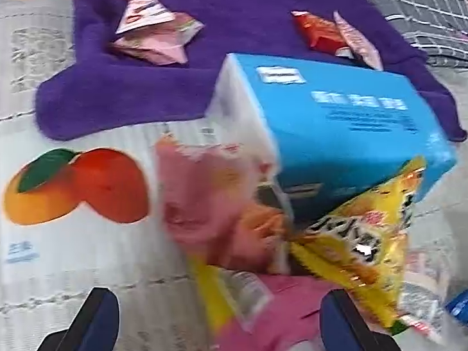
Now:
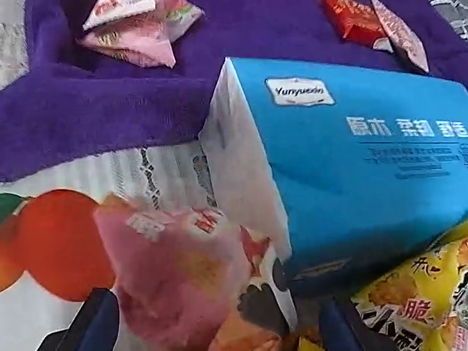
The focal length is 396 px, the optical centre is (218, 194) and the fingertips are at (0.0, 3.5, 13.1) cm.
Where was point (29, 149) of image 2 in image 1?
[81, 118]
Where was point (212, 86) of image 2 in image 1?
[217, 75]
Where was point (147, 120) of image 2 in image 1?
[169, 100]
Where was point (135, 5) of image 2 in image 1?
[156, 17]
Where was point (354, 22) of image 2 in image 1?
[320, 34]
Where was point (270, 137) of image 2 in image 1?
[262, 101]
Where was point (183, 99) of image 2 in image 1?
[195, 85]
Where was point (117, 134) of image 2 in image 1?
[147, 110]
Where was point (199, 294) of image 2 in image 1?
[226, 198]
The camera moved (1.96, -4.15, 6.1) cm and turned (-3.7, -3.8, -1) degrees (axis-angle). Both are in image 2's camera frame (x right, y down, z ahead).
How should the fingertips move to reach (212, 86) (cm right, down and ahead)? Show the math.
Same point in image 1: (217, 75)
Lens distortion: small
Corrected for the turn = (217, 75) rotated by (3.7, 3.8, 1) degrees = (246, 46)
Parallax in y = 46 - 86 = -40 px
Pixels from centre = 46 - 194 = -148 px
Depth = (focal length * move down - pixels from centre * move ahead) / parallax = (396 * (-4.15) - (-148) * 6.1) / (-40) = (-1643.4 - (-902.8)) / (-40) = -740.6 / (-40) = 18.5 cm
Right of the camera = (x - centre x) * depth / focal length = (212 - 218) * 18.5 / 396 = -0.3 cm
Down from the camera = (y - centre y) * depth / focal length = (86 - 194) * 18.5 / 396 = -5.0 cm
From the fingertips = (right, down, depth) - fingertips = (-0.3, -5.0, 18.5) - (0.0, 3.5, 13.1) = (-0.3, -8.5, 5.4) cm
Would the fingertips close on that exact spot? no
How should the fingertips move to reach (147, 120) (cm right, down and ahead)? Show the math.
Same point in image 1: (169, 100)
Lens distortion: small
Corrected for the turn = (169, 100) rotated by (3.7, 3.8, 1) degrees = (197, 73)
Parallax in x = 197 - 147 = 50 px
Pixels from centre = 197 - 218 = -21 px
Depth = (focal length * move right - pixels from centre * move ahead) / parallax = (396 * 1.96 - (-21) * 6.1) / 50 = (776.16 - (-128.1)) / 50 = 904.26 / 50 = 18.1 cm
Right of the camera = (x - centre x) * depth / focal length = (147 - 218) * 18.1 / 396 = -3.2 cm
Down from the camera = (y - centre y) * depth / focal length = (120 - 194) * 18.1 / 396 = -3.4 cm
From the fingertips = (right, down, depth) - fingertips = (-3.2, -3.4, 18.1) - (0.0, 3.5, 13.1) = (-3.2, -6.9, 5.0) cm
Would the fingertips close on that exact spot? no
